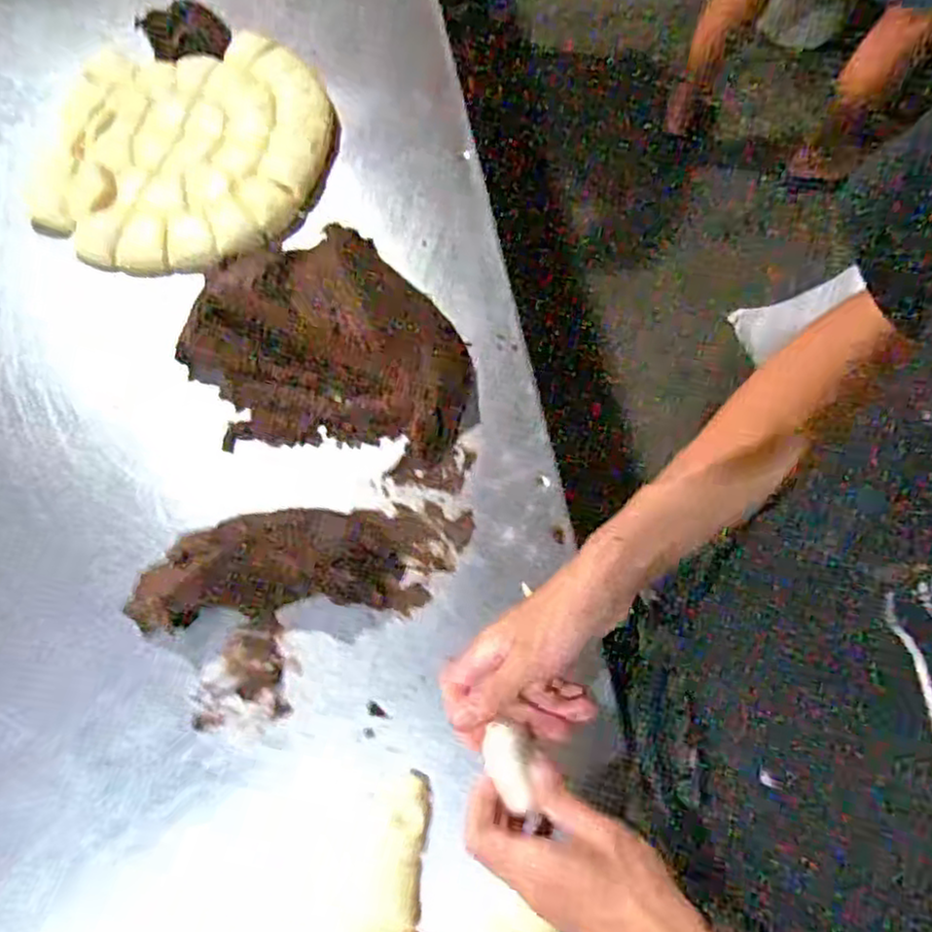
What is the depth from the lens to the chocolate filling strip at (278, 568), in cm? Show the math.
Opposite edges: (137, 579), (460, 551)
True size parallel to the image plane ≈ 28.9 cm
Apparent size = √((460 - 137)² + (579 - 551)²) = 324 px
Focal length ≈ 720 px
Distance from the camera = focal length · true size / apparent size = 720 · 28.9 / 324 = 64.2 cm
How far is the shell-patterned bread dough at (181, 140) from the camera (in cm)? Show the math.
Opposite edges: (37, 151), (335, 149)
True size parallel to the image plane ≈ 32.5 cm
Apparent size = √((335 - 37)² + (151 - 149)²) = 298 px
Distance from the camera = focal length · true size / apparent size = 720 · 32.5 / 298 = 78.5 cm
